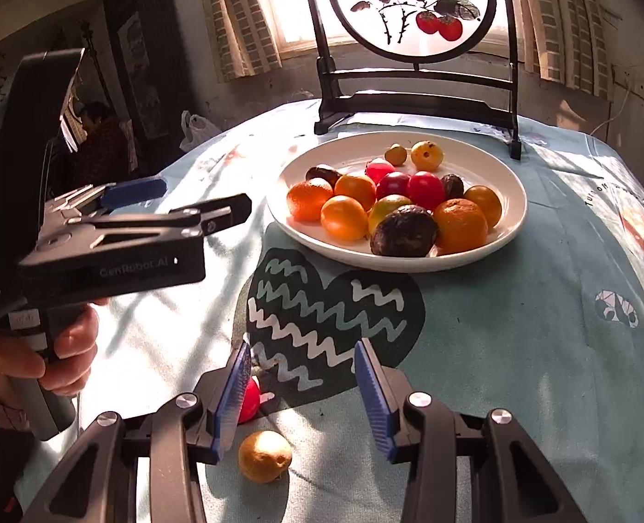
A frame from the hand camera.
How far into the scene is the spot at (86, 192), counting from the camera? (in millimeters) 146 mm
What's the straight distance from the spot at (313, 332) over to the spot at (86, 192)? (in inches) 7.6 in
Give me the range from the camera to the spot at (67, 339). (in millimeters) 100 mm
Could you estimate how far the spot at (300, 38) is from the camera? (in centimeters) 93.8 cm
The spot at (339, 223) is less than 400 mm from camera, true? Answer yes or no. yes
